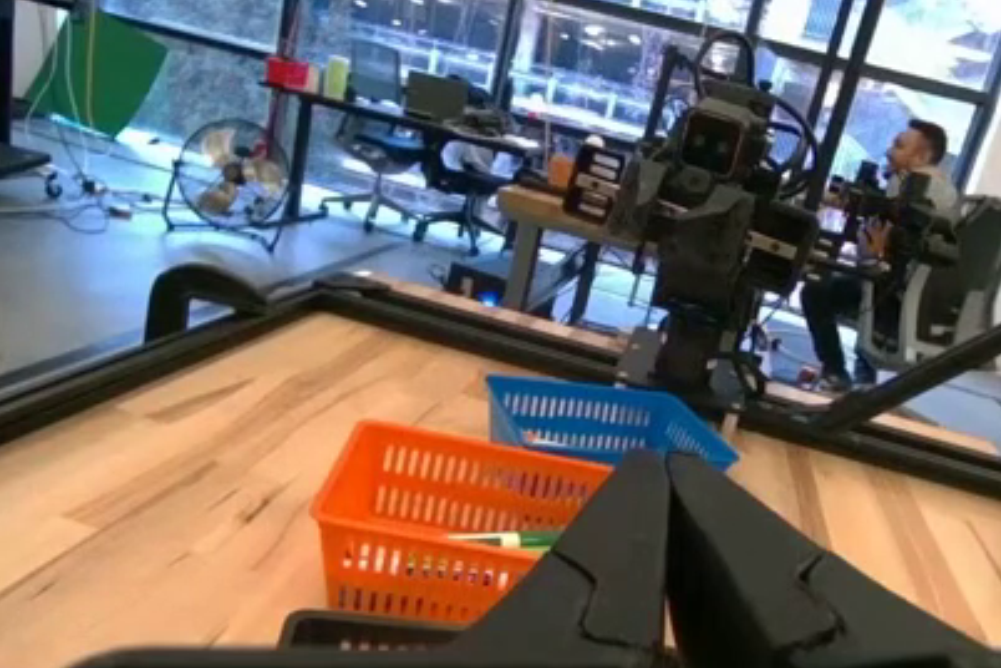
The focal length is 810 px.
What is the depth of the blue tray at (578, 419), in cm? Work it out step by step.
True size ≈ 16.0 cm
Edge pixels: (490, 411), (718, 438)
Size in pixels = √((718 − 490)² + (438 − 411)²) = 230 px
Distance = focal length × true size / size in pixels = 810 × 16.0 / 230 = 56.3 cm
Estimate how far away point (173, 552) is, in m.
0.393
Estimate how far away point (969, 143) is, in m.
3.745
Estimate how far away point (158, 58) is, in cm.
413.0
